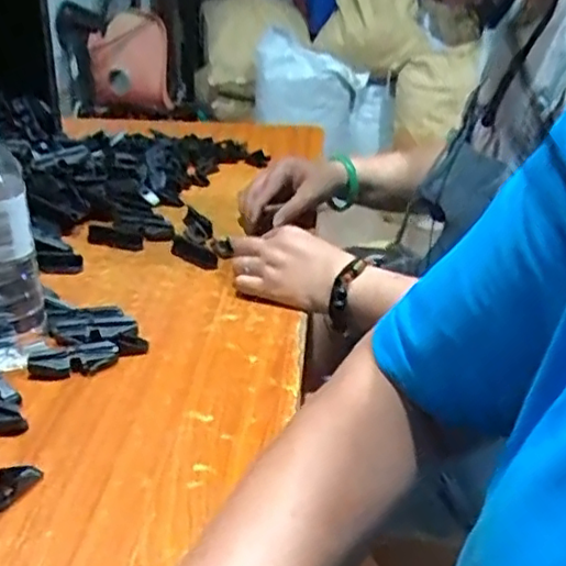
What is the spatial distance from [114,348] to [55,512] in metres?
0.185

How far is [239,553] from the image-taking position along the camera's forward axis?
11.56 inches

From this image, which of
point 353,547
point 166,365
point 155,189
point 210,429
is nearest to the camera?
point 353,547

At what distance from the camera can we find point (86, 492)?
44.8cm

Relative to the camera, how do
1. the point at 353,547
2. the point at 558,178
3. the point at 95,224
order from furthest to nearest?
the point at 95,224, the point at 353,547, the point at 558,178

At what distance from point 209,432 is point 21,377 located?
0.178 meters

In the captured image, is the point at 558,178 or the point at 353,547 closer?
the point at 558,178

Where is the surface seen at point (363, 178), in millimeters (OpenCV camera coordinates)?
(111, -144, 985)

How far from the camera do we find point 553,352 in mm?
281

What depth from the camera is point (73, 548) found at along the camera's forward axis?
0.404 m

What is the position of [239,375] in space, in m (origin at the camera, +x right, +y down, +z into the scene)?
(-0.038, 0.079, 0.590)

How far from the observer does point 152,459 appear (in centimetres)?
48.2

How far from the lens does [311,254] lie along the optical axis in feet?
2.260

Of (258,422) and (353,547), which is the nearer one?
(353,547)

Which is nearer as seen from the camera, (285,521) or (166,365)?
(285,521)

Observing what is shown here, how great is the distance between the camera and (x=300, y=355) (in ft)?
2.028

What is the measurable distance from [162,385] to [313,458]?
0.257 meters

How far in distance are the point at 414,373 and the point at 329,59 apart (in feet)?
8.776

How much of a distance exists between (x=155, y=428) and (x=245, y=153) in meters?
0.773

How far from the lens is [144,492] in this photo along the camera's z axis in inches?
17.81

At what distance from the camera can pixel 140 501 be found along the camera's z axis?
17.50 inches

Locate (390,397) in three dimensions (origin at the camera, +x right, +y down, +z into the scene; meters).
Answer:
(0.054, 0.058, 0.351)

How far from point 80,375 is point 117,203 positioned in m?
0.380
